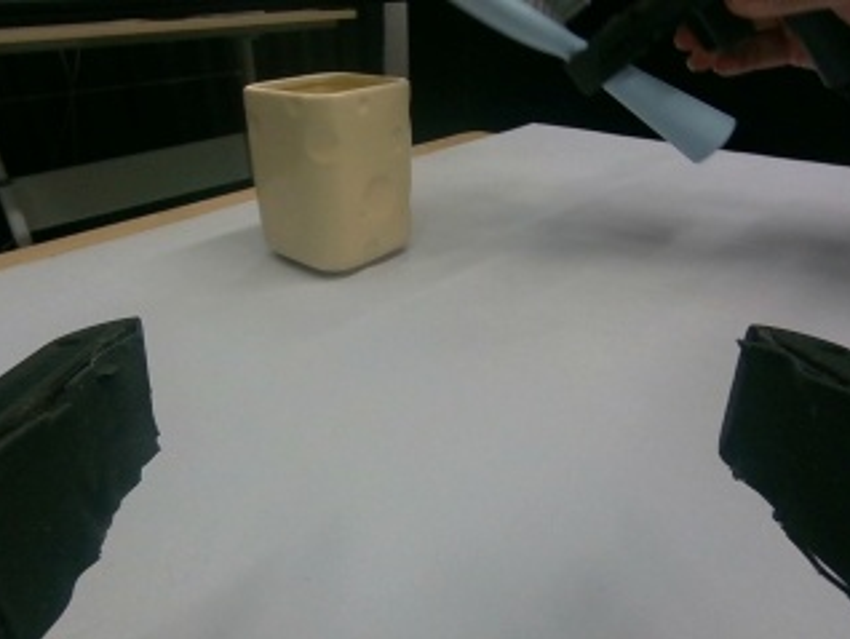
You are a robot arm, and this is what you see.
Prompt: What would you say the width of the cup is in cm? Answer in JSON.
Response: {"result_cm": 10.1}

